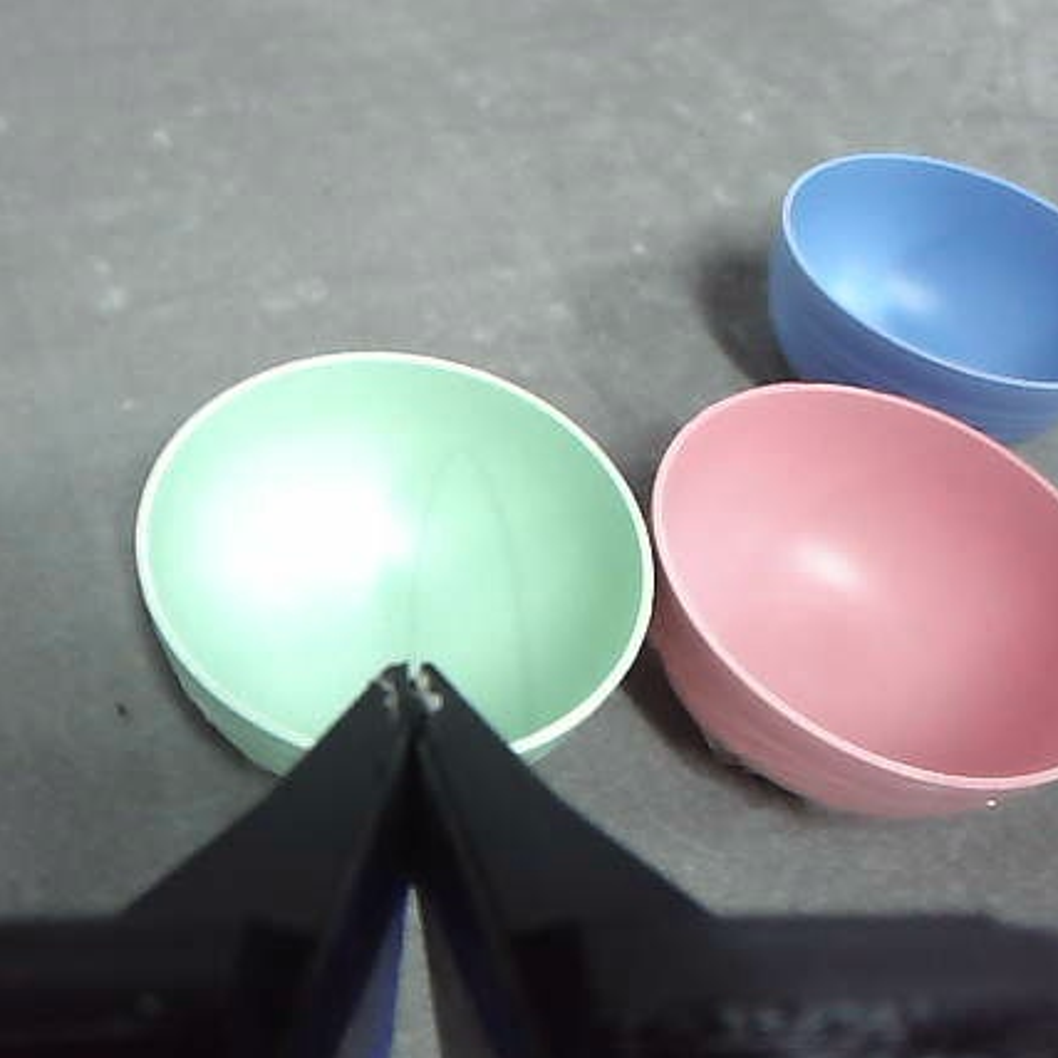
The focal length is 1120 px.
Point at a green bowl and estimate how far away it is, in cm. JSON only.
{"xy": [360, 511], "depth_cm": 40.1}
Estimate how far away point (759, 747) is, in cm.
33.4
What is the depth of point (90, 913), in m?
0.321
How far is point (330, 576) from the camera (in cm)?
39.7
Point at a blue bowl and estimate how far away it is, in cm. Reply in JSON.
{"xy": [932, 286], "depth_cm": 52.7}
